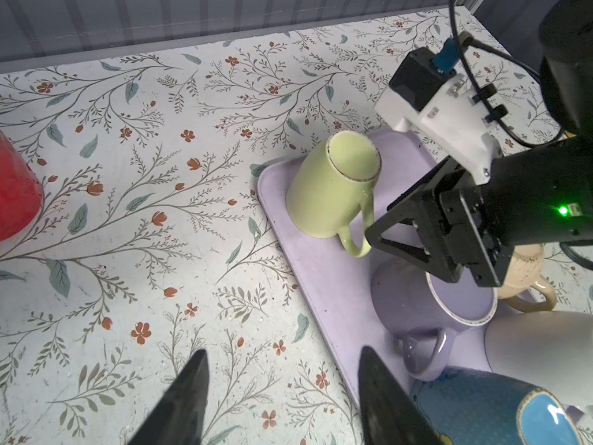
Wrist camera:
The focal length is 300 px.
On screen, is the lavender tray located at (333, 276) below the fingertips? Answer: no
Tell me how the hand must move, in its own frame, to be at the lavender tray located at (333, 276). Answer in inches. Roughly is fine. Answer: right 2 inches / down 5 inches / forward 8 inches
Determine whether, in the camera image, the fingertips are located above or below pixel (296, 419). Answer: above
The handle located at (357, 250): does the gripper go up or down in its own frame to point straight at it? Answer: down
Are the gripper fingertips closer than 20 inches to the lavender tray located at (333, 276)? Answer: yes
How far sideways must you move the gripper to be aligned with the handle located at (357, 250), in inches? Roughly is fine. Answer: right 3 inches
